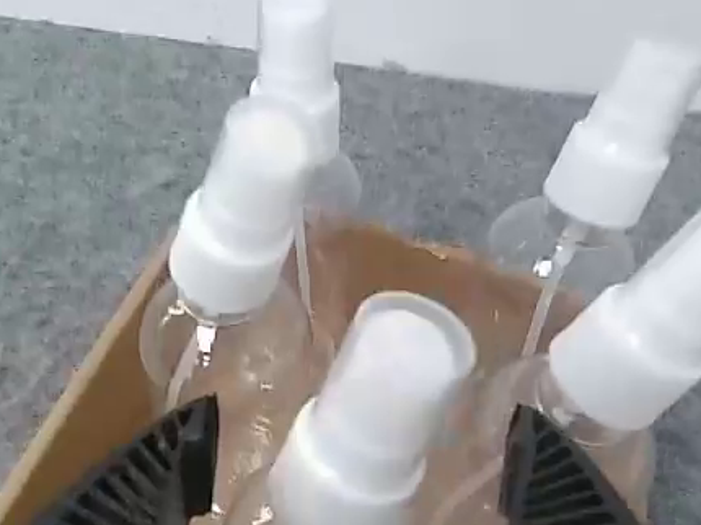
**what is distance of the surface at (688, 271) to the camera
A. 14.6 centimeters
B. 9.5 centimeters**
A.

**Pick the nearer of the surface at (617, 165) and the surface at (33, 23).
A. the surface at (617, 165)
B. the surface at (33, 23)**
A.

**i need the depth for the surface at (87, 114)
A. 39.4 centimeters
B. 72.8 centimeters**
A.

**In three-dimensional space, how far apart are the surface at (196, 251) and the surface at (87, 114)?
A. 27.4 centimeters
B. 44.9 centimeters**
A.

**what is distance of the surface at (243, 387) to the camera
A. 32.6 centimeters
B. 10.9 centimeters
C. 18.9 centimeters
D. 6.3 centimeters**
C.

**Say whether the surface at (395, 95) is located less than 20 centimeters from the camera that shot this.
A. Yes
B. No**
B.

